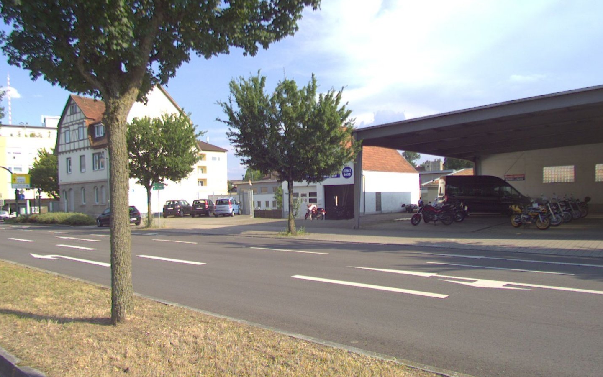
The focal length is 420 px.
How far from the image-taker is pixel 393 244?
14945mm

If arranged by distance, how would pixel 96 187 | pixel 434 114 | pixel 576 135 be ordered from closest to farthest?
pixel 434 114 < pixel 576 135 < pixel 96 187

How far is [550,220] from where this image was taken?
1788cm

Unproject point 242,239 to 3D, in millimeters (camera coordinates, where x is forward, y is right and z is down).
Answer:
(18200, -2614, 2197)

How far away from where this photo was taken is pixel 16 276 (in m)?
7.90

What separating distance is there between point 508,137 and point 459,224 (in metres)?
6.08

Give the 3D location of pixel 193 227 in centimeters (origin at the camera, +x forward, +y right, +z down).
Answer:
(2732, -721, 251)

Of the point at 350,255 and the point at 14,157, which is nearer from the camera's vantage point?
the point at 350,255

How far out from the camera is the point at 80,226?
31.9m

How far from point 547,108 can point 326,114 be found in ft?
26.7

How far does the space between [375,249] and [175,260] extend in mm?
6316

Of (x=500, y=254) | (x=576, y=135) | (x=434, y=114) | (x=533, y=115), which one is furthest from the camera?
(x=576, y=135)

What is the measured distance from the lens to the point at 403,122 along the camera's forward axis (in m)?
19.3

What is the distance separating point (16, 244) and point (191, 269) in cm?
1224

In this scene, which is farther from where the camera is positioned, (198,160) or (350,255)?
(198,160)

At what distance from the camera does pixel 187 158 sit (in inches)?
1022

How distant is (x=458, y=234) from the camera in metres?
17.3

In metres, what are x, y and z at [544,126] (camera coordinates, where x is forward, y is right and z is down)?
(23.48, 13.05, -3.23)

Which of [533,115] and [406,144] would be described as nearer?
[533,115]

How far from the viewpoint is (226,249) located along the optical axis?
46.4 ft

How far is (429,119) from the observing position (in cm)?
1922

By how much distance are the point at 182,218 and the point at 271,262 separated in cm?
2705

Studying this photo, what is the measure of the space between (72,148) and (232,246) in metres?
31.8
